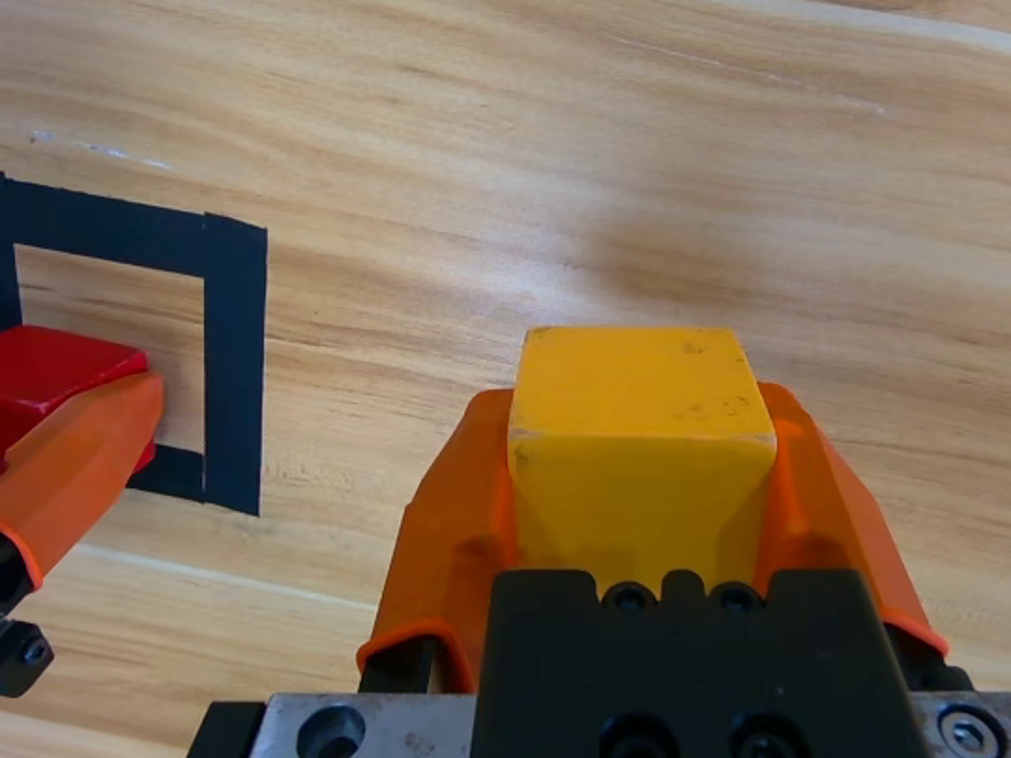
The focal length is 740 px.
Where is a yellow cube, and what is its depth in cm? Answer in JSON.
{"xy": [641, 446], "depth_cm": 11.4}
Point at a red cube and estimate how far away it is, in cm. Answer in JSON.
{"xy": [57, 371], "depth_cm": 20.8}
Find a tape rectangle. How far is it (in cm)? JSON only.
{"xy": [234, 364], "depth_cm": 23.7}
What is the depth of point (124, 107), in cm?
21.1
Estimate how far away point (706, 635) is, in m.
0.08
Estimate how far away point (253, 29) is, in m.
0.20
